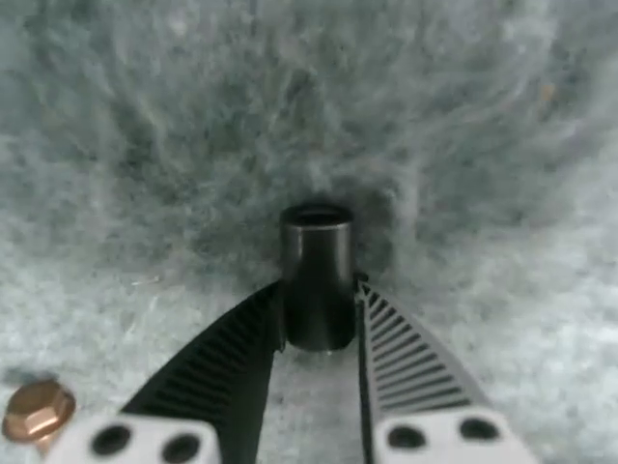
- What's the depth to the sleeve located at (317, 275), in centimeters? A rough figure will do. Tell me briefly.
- The camera is separated from the sleeve located at (317, 275) by 11 cm.
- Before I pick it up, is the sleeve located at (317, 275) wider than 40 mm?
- nope
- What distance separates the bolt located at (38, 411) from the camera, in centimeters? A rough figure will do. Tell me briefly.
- In camera coordinates, the bolt located at (38, 411) has a depth of 14 cm.
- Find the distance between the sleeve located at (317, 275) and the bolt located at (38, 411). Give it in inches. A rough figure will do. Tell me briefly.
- The sleeve located at (317, 275) and the bolt located at (38, 411) are 4 in apart.
